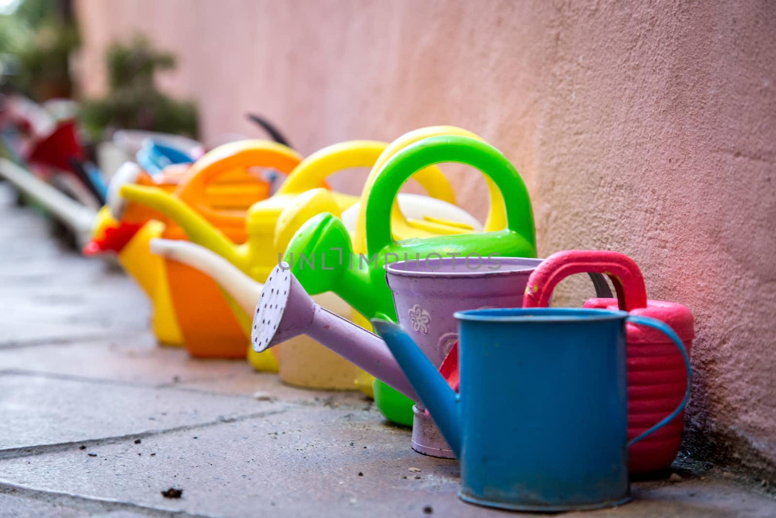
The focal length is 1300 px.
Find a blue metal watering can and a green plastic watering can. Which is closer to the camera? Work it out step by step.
Blue metal watering can: pixel (535, 405), depth ~ 91.3 cm
Green plastic watering can: pixel (367, 270), depth ~ 114.4 cm
Compare the depths: 91.3 < 114.4
Answer: blue metal watering can
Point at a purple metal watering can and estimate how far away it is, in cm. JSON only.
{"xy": [413, 310], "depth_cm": 107.6}
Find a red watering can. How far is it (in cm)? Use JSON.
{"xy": [641, 348], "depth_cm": 98.4}
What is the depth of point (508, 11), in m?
1.381
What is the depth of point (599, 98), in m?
1.187
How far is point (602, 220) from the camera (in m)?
1.186
